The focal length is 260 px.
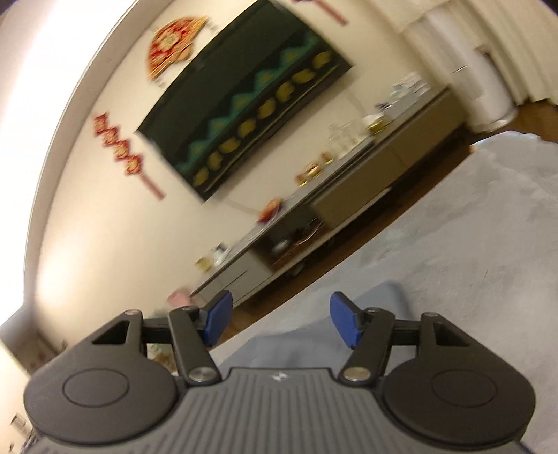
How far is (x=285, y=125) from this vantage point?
1698 millimetres

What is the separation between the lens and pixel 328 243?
5.868ft

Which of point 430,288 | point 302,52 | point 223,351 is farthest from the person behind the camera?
point 302,52

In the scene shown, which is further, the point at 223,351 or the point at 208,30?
the point at 208,30

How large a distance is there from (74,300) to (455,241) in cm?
407.2

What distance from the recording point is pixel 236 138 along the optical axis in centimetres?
167.4

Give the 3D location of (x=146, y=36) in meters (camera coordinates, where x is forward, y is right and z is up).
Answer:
(1.483, -1.123, 1.671)

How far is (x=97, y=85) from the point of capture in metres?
1.649

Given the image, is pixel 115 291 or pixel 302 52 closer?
pixel 302 52

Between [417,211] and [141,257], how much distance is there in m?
2.455

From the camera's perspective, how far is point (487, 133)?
3.827 ft

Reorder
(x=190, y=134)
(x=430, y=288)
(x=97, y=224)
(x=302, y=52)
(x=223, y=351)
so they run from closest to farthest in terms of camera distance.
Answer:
(x=430, y=288) < (x=223, y=351) < (x=302, y=52) < (x=190, y=134) < (x=97, y=224)

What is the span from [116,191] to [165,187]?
1.894ft

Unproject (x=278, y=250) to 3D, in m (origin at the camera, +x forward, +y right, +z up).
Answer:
(1.780, -0.009, -0.109)

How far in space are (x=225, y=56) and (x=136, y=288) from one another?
92.59 inches

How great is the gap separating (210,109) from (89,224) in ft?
5.977

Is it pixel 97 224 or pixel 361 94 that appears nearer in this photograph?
pixel 361 94

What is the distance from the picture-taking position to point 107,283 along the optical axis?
97.26 inches

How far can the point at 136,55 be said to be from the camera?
5.094 ft

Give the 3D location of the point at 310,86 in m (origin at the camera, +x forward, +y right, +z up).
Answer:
(1.492, 0.200, 0.964)

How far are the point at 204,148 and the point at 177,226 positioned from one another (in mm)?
746

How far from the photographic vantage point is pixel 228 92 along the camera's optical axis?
154.0cm

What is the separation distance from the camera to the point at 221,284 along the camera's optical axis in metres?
1.826
